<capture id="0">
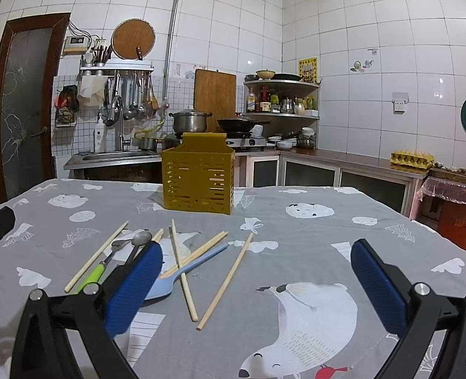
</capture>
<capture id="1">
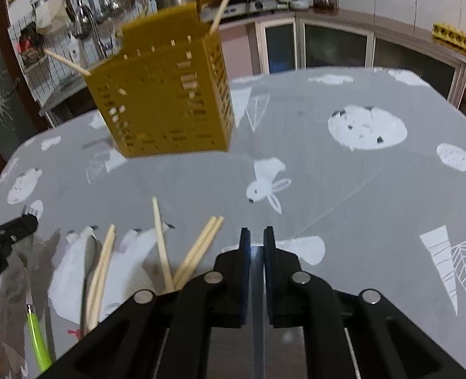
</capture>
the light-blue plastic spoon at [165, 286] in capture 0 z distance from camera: 238 millimeters
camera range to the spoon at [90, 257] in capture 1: 192 millimeters
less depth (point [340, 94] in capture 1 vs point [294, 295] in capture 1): point [294, 295] in capture 1
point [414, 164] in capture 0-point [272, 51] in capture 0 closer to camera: point [414, 164] in capture 0
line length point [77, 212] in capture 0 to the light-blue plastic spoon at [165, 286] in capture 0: 328 millimeters
